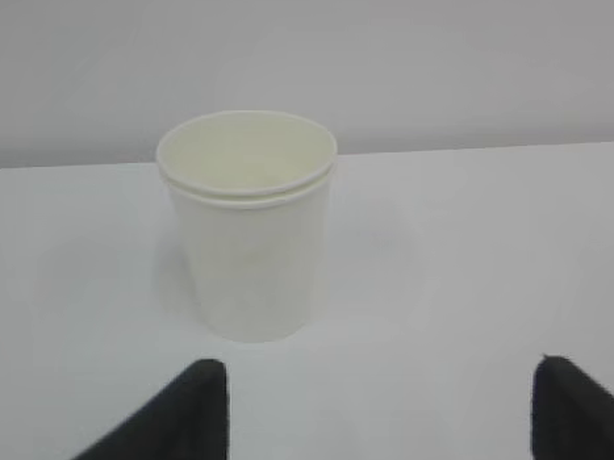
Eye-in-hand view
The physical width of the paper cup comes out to 5.9 centimetres.
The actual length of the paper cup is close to 10.5 centimetres.
